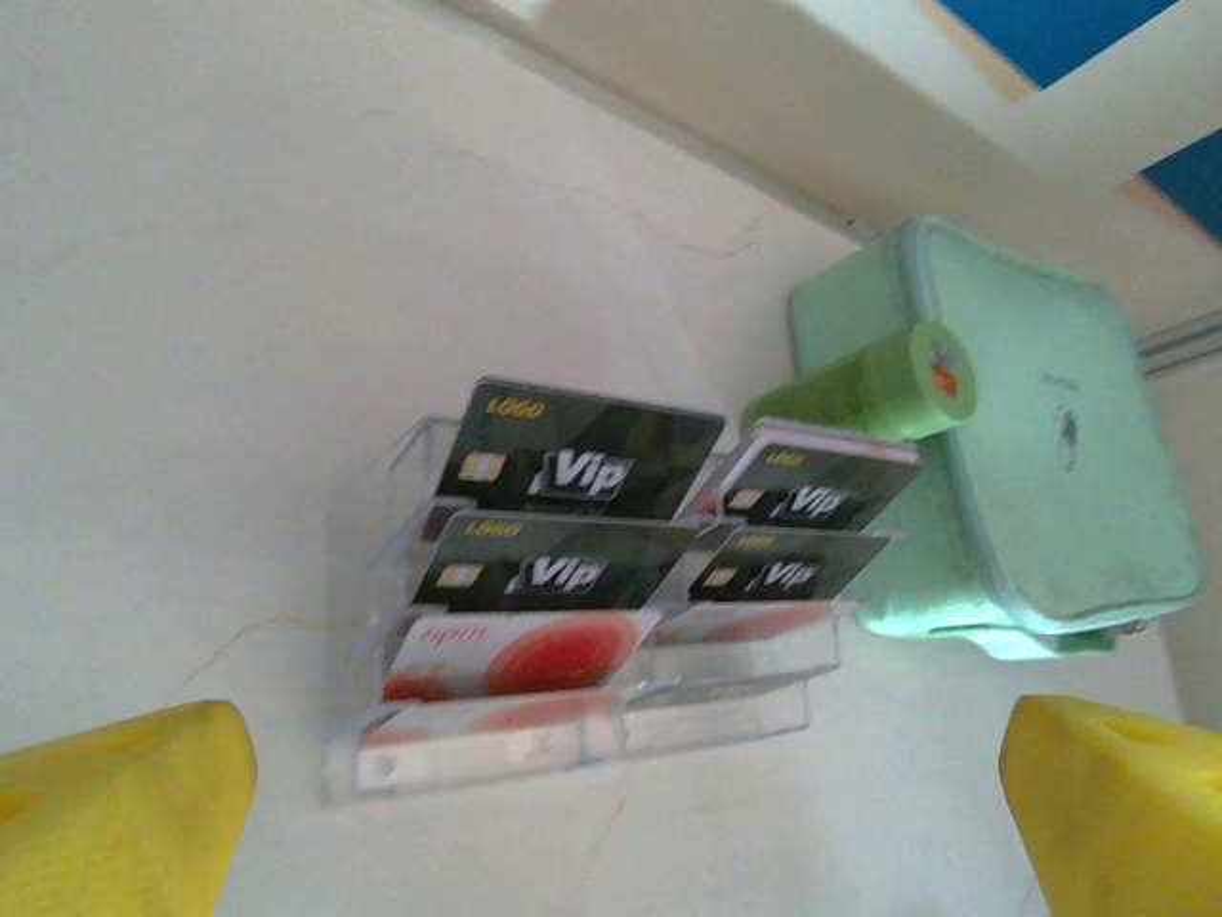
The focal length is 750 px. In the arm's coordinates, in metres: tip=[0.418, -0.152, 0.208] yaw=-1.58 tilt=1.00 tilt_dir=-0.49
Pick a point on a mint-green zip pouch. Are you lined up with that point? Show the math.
Mint-green zip pouch: at (1012, 459)
Where the gripper would land if it went straight down: (278, 755)
Gap right in the picture ~ 0.314 m
Gap up in the picture ~ 0.140 m
Picture right, in the arm's axes = (cos(yaw), sin(yaw)) = (cos(-1.58), sin(-1.58)) = (-0.009, -1.000)
Picture up, in the arm's axes = (-sin(yaw), cos(yaw)) = (1.000, -0.009)
Move = gap right * picture right + gap up * picture up = 0.314 * (-0.009, -1.000) + 0.140 * (1.000, -0.009) = (0.137, -0.315) m
Target = tip + move = (0.418, -0.152) + (0.137, -0.315) = (0.555, -0.467) m
Length of the move = sqrt(0.137**2 + (-0.315)**2) = 0.344 m
Lined up (within 0.02 m)? 0.344 >= 0.02, so no
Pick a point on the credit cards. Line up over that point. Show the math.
Credit cards: at (573, 516)
Where the gripper would land if it went straight down: (278, 755)
Gap right in the picture ~ 0.051 m
Gap up in the picture ~ 0.063 m
Picture right, in the arm's axes = (cos(yaw), sin(yaw)) = (cos(-1.58), sin(-1.58)) = (-0.009, -1.000)
Picture up, in the arm's axes = (-sin(yaw), cos(yaw)) = (1.000, -0.009)
Move = gap right * picture right + gap up * picture up = 0.051 * (-0.009, -1.000) + 0.063 * (1.000, -0.009) = (0.063, -0.052) m
Target = tip + move = (0.418, -0.152) + (0.063, -0.052) = (0.481, -0.204) m
Length of the move = sqrt(0.063**2 + (-0.052)**2) = 0.082 m
Lined up before the move (within 0.02 m)? 0.082 >= 0.02, so no
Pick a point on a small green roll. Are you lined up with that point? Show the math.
Small green roll: at (860, 383)
Where the gripper would land if it went straight down: (278, 755)
Gap right in the picture ~ 0.207 m
Gap up in the picture ~ 0.157 m
Picture right, in the arm's axes = (cos(yaw), sin(yaw)) = (cos(-1.58), sin(-1.58)) = (-0.009, -1.000)
Picture up, in the arm's axes = (-sin(yaw), cos(yaw)) = (1.000, -0.009)
Move = gap right * picture right + gap up * picture up = 0.207 * (-0.009, -1.000) + 0.157 * (1.000, -0.009) = (0.155, -0.208) m
Target = tip + move = (0.418, -0.152) + (0.155, -0.208) = (0.573, -0.360) m
Length of the move = sqrt(0.155**2 + (-0.208)**2) = 0.259 m
Lined up (within 0.02 m)? 0.259 >= 0.02, so no
